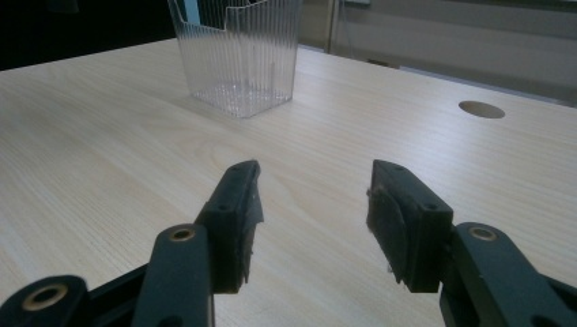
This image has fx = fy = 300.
<question>Is the distance from the camera to the surface at 338,194 greater than the distance to the surface at 30,86?</question>
<answer>no</answer>
<question>camera to the surface at 491,177 distance pls
Report lengths in metres. Tell me briefly.</question>
<answer>Looks like 0.236 metres.</answer>
<question>Tell me if the surface at 128,284 is farther away than the surface at 418,127.</question>
<answer>no</answer>
<question>Which of the surface at 551,221 and the surface at 500,126 is the camera farther from? Answer in a sentence.</question>
<answer>The surface at 500,126, it's more distant.</answer>
<question>What's the straight distance from the surface at 551,221 over to the surface at 418,127, in metres? Tell me briefly.</question>
<answer>approx 0.137 metres</answer>
<question>Could you work out the distance between the surface at 30,86 and the surface at 338,194, in metres? Answer in a sentence.</question>
<answer>The distance is about 0.398 metres.</answer>
